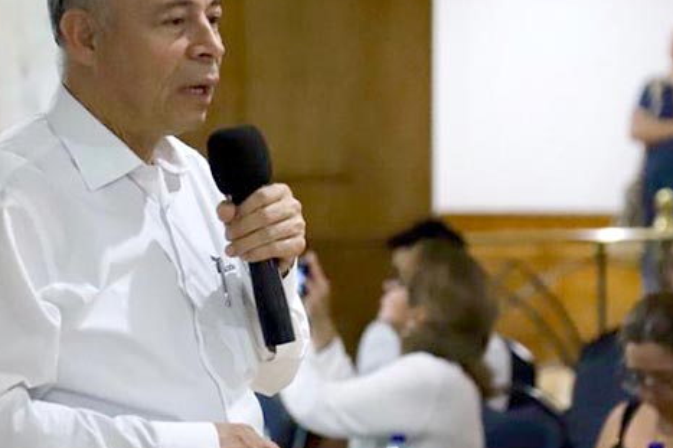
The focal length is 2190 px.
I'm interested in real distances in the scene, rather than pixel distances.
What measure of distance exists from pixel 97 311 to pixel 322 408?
110 inches

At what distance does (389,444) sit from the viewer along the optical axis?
4971mm

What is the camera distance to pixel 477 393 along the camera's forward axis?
5227 mm

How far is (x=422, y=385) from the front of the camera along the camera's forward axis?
16.8ft

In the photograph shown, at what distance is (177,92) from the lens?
2.39m

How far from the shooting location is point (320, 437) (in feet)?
19.2

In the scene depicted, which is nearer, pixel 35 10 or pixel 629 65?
pixel 35 10

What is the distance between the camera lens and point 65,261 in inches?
92.5

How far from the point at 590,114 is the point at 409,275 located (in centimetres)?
753

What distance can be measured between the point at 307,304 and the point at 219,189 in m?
3.23

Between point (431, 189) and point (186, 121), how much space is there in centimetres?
445

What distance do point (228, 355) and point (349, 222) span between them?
415 centimetres

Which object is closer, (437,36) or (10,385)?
(10,385)

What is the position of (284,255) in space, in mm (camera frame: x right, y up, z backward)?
(-57, -35, -2414)

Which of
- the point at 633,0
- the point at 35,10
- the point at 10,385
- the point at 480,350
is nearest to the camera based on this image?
the point at 10,385

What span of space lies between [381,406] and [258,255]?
2.73 metres

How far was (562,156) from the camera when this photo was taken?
13.3 meters

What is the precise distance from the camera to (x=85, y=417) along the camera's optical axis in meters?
2.30

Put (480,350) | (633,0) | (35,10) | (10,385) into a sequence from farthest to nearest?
(633,0)
(35,10)
(480,350)
(10,385)

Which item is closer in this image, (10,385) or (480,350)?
(10,385)

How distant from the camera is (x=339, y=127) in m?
6.53

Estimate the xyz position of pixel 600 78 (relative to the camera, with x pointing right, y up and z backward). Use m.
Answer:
(1.59, 0.88, -13.18)

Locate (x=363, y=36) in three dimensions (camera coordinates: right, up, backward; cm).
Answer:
(8, 56, -657)
